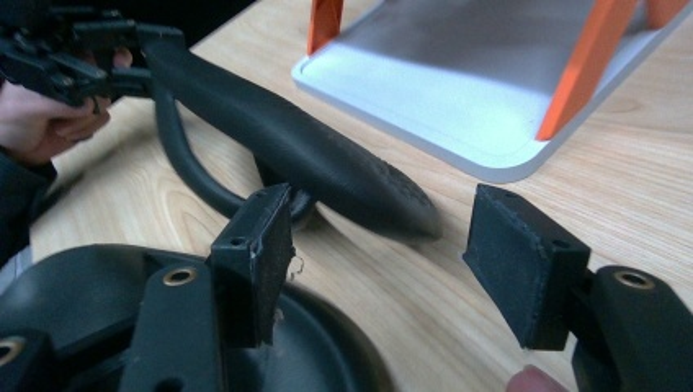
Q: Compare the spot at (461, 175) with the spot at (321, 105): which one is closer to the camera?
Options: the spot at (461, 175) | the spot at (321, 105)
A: the spot at (461, 175)
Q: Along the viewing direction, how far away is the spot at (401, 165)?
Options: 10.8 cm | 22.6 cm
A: 22.6 cm
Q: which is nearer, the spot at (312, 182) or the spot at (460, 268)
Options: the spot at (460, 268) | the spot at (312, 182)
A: the spot at (312, 182)
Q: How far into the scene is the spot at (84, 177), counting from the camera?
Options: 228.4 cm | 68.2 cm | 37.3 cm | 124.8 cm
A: 37.3 cm
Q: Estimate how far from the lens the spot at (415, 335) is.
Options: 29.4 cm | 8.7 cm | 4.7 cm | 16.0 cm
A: 16.0 cm
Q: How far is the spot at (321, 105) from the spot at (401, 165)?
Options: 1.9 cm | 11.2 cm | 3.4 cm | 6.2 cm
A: 11.2 cm
